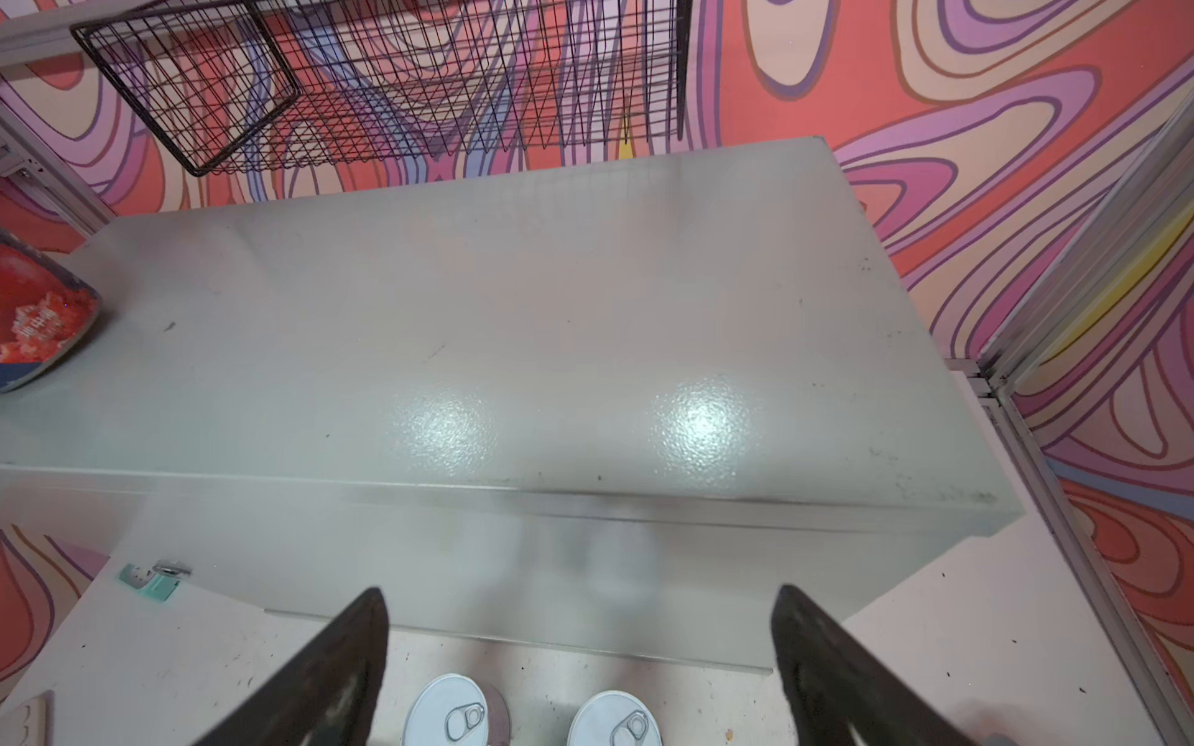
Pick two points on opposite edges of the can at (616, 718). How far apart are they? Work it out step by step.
Actual size ~ 6.3 cm
Opposite edges: (574, 718), (653, 718)
Apparent size = 653 - 574 = 79 px
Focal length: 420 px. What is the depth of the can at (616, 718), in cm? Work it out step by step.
Depth = focal length * actual size / apparent size = 420 * 6.3 / 79 = 33.5 cm
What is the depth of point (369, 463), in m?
0.156
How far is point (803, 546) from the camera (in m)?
0.148
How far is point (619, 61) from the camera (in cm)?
38.8
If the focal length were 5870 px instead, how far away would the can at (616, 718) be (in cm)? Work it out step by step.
Depth = focal length * actual size / apparent size = 5870 * 6.3 / 79 = 468.1 cm
